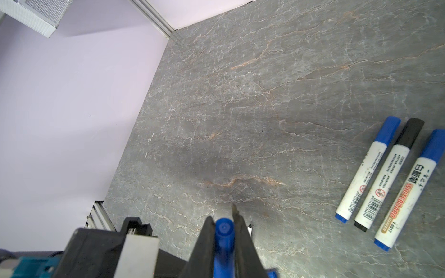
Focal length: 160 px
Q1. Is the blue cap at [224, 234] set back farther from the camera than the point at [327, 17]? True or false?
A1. false

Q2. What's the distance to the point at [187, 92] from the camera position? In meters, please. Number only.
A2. 0.483

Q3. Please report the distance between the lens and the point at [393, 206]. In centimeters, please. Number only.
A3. 17.6

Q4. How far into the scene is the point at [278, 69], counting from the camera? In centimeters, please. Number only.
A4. 32.0

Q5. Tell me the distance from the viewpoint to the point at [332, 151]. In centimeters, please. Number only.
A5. 23.1

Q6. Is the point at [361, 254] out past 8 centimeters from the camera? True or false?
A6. true

